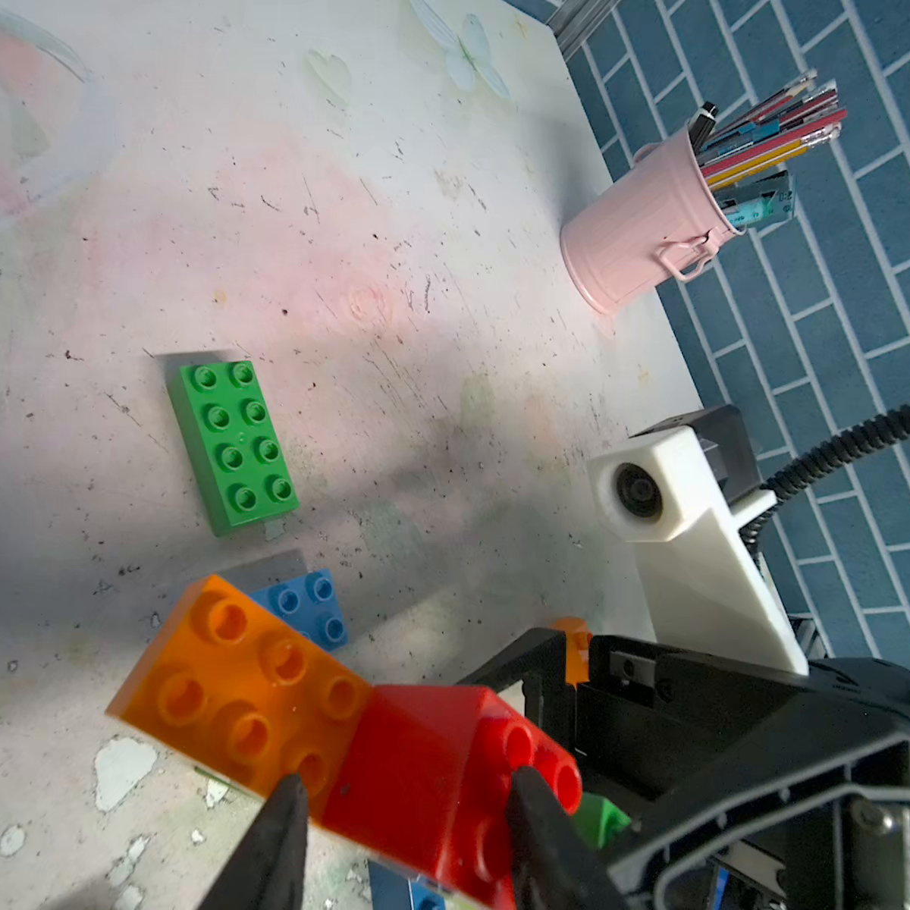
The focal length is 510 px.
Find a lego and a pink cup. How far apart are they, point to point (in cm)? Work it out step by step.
Lego: at (218, 403), depth ~ 20.6 cm
Pink cup: at (653, 229), depth ~ 40.7 cm
Gap in the image plane ~ 31.8 cm
Depth gap = 40.7 - 20.6 = 20.1 cm
Straight-line distance = sqrt(gap in the image plane**2 + depth gap**2) = sqrt(31.8**2 + 20.1**2) = 37.6 cm
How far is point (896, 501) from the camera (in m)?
0.53
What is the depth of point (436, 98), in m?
0.39
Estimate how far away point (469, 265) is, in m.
0.37
